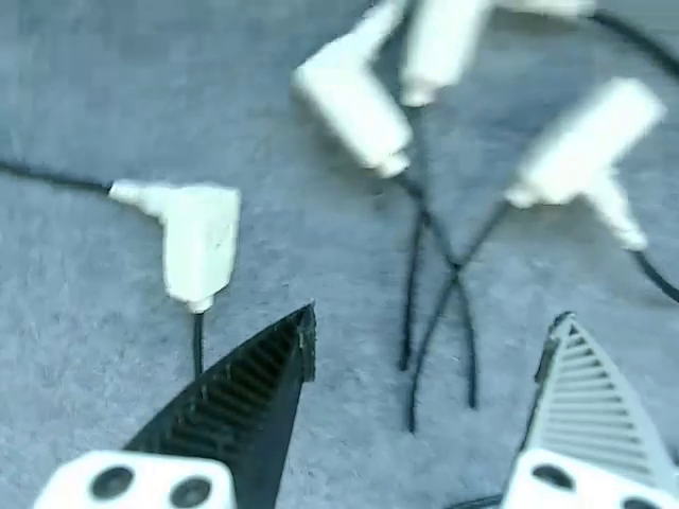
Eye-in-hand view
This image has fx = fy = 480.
Q: depth of the spot at (158, 332) relative to the spot at (673, 112), how much more
Measure in cm. Digits only.
A: 5.5
Q: depth of the spot at (36, 411) relative to the spot at (201, 181), how much more
Measure in cm. Digits only.
A: 4.7
Q: depth of the spot at (536, 256) relative to the spot at (573, 126), how much more
Measure in cm. Digits only.
A: 3.8
Q: What distance is the spot at (49, 286) from the camera at? Measure in cm. Digits only.
A: 24.9
Q: How far is the spot at (673, 112) from the spot at (49, 286)? Measure in cm. Digits only.
A: 30.0
